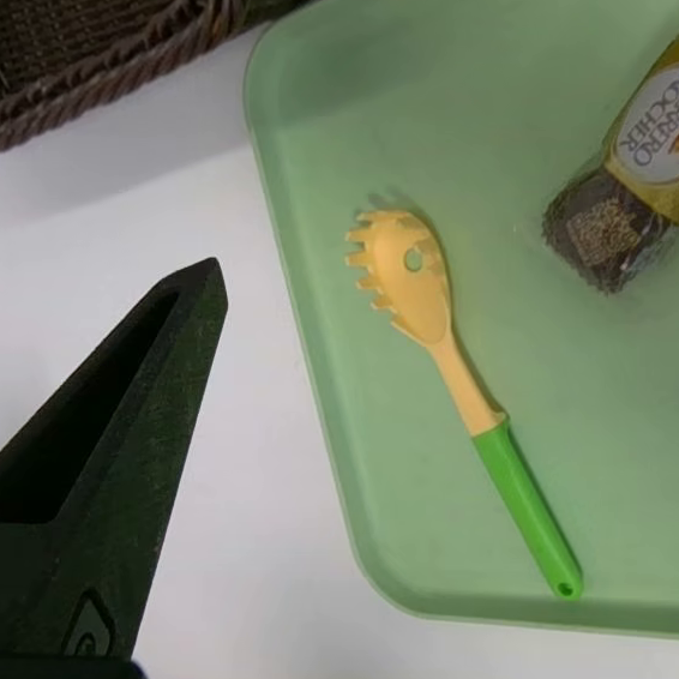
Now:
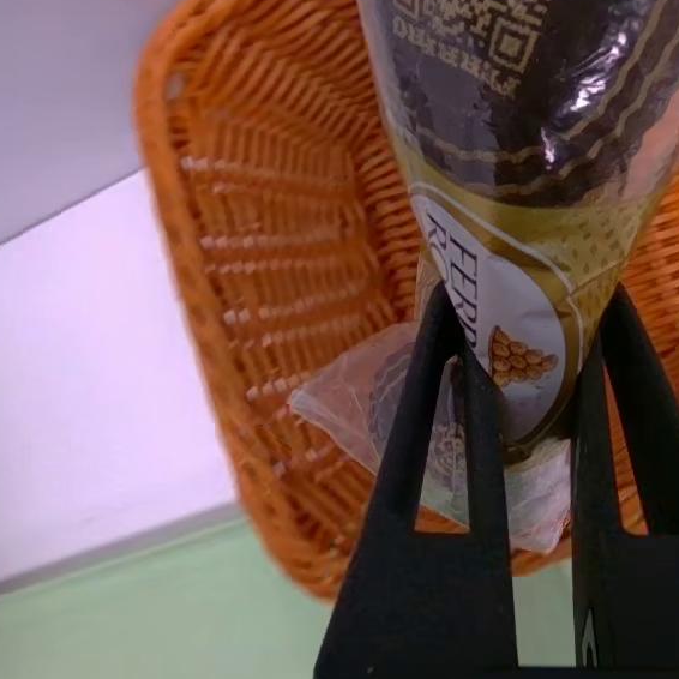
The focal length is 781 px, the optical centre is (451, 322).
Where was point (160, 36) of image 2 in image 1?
out of view
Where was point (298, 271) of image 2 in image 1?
out of view
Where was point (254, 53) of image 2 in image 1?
out of view
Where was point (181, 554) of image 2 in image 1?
out of view
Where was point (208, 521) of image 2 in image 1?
out of view
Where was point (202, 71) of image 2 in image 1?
out of view
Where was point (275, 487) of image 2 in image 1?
out of view
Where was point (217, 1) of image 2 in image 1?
out of view
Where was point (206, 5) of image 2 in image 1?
out of view
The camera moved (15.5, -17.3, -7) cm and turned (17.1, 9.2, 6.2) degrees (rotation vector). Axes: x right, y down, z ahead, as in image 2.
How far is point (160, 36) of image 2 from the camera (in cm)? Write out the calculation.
Same point in image 1: out of view, so can't triangulate
Depth ≈ 25.9 cm
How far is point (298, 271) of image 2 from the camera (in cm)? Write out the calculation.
Same point in image 1: out of view, so can't triangulate
Depth ≈ 28.2 cm
